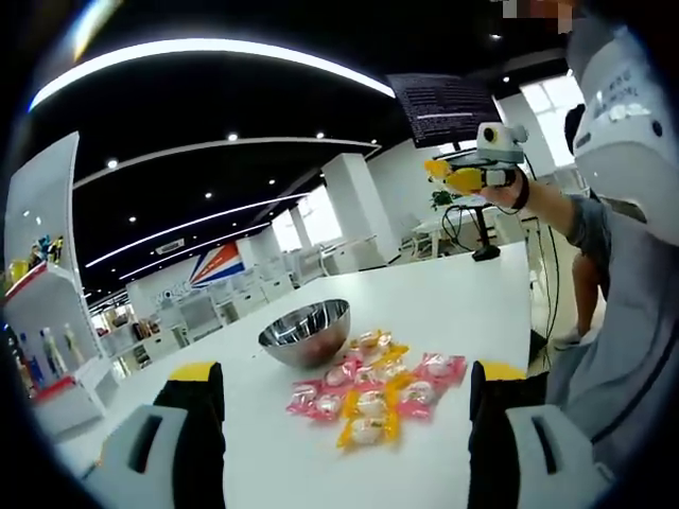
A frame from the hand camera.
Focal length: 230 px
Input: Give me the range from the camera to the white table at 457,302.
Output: approximately 0.45 m
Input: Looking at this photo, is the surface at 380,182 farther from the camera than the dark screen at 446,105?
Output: yes
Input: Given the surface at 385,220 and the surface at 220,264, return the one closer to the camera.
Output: the surface at 385,220
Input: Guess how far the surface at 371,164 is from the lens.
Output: approximately 5.48 m
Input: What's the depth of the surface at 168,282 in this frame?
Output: approximately 5.84 m
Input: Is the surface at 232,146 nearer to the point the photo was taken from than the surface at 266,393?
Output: no
